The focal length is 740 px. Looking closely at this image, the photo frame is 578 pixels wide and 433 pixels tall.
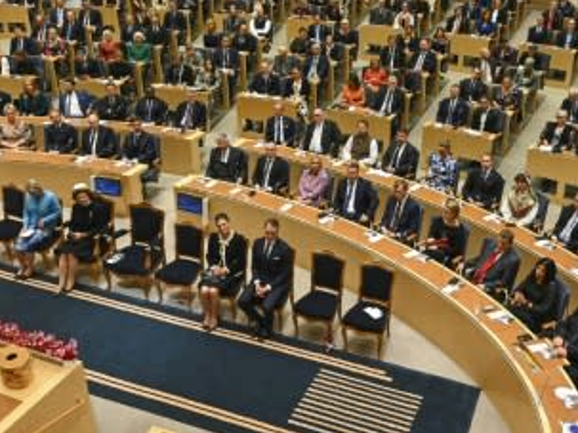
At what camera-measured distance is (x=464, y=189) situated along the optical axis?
8.53 metres

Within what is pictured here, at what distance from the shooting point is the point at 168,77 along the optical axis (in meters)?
12.2

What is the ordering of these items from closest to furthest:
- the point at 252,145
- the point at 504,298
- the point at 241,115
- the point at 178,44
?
the point at 504,298, the point at 252,145, the point at 241,115, the point at 178,44

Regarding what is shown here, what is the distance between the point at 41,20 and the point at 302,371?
36.3ft

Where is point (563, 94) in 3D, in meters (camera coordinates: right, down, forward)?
(4.67, -2.07, 12.30)

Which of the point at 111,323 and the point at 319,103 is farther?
the point at 319,103

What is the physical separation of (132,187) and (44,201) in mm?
1270

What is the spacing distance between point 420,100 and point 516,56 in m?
1.70

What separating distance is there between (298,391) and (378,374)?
757mm

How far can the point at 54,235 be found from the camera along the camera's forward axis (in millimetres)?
8227

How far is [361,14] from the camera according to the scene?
1568cm

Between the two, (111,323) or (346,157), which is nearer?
(111,323)

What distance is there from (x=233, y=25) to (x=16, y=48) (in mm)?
3929

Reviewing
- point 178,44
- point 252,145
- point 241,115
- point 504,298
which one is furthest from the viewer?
point 178,44

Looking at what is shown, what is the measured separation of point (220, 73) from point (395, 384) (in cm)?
706

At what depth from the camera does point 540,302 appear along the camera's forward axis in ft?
21.0

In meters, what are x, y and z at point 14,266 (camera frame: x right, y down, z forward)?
(-3.11, 0.56, 8.54)

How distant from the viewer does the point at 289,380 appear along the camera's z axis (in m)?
6.63

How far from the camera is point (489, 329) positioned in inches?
239

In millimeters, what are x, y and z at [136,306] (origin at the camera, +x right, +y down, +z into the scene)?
(-1572, 928, 7758)

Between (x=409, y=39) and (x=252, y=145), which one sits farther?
(x=409, y=39)

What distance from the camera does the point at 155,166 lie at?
10090mm

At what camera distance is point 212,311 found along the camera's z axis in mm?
7266
